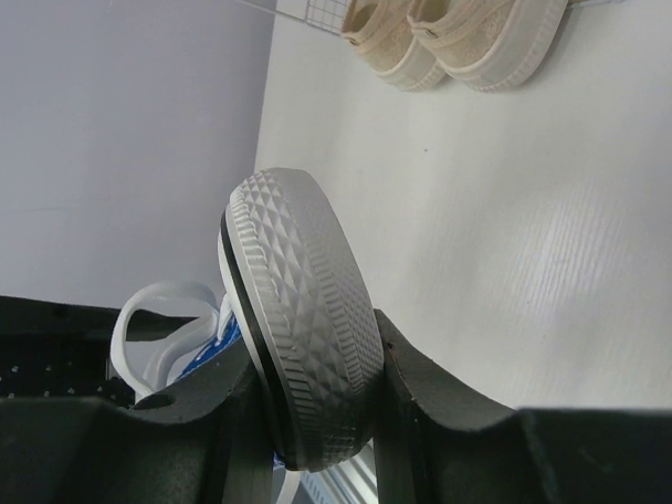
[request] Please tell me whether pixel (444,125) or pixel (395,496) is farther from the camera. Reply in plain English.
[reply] When pixel (444,125) and pixel (395,496) are compared by camera distance, the farther is pixel (444,125).
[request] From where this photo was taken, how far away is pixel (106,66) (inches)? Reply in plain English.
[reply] Seen from the camera, pixel (106,66) lies at a depth of 27.7 in.
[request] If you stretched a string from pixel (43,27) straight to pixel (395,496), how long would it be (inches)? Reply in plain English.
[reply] The distance of pixel (43,27) from pixel (395,496) is about 32.6 in.
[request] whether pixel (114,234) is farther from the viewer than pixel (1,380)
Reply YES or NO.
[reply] YES
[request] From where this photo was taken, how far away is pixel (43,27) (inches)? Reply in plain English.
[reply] The camera's distance to pixel (43,27) comes out to 25.6 in.
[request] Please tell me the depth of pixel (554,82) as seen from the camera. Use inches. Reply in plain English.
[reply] From the viewpoint of this photo, pixel (554,82) is 12.3 in away.
